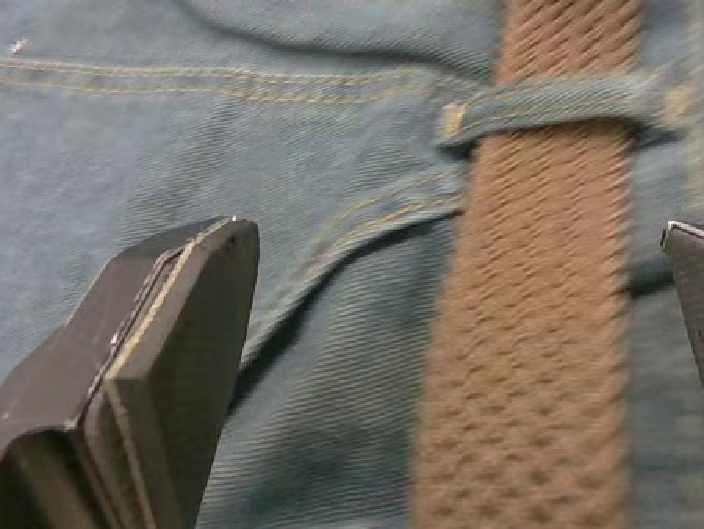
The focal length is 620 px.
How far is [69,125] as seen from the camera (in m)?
0.200

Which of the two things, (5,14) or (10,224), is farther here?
(5,14)

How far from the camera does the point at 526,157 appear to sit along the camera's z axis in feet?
0.446

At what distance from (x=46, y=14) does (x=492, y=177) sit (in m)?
0.182

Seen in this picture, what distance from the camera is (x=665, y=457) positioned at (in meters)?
0.102

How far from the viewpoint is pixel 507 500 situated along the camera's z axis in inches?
4.15

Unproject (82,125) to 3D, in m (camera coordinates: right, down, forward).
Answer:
(-0.085, -0.044, 0.199)

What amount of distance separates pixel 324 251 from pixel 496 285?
0.042m

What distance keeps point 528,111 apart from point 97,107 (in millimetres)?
137

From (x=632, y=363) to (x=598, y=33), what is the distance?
7.9 centimetres

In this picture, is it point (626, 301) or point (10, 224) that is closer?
point (626, 301)

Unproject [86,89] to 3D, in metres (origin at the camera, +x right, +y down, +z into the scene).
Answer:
(-0.086, -0.057, 0.204)

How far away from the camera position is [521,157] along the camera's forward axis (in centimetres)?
13.7

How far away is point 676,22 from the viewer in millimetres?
137

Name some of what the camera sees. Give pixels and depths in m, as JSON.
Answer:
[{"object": "belt", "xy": [537, 349], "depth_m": 0.109}]

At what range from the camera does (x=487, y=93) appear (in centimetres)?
14.6

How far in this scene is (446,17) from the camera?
16.3cm

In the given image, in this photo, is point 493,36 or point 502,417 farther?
point 493,36
